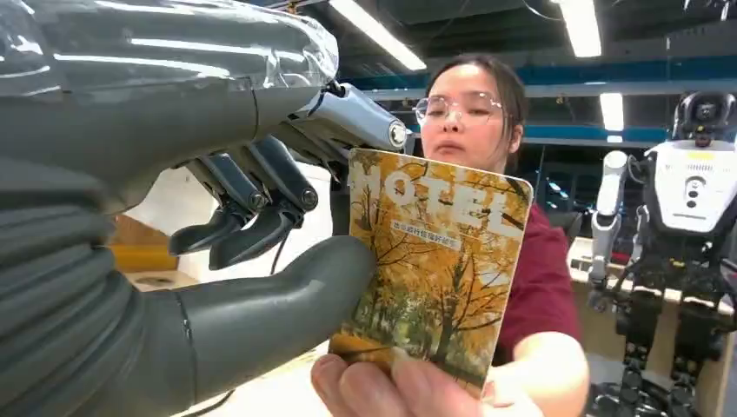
**Question:** How far from the camera would you say point (187, 201) is in millimetres? Just the number.
**Answer:** 799

